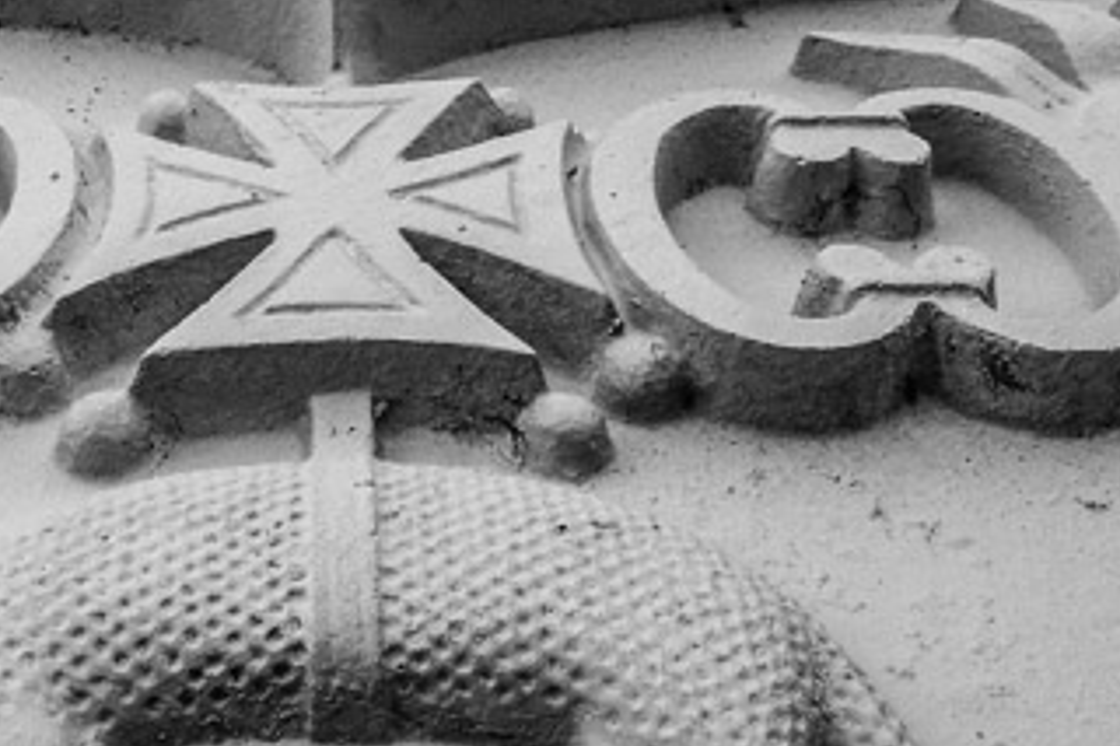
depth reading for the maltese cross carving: 108.4 centimetres
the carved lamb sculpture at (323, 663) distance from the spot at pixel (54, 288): 24.4 centimetres
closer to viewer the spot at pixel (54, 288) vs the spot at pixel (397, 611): the spot at pixel (397, 611)
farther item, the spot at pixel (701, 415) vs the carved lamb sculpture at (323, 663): the spot at pixel (701, 415)
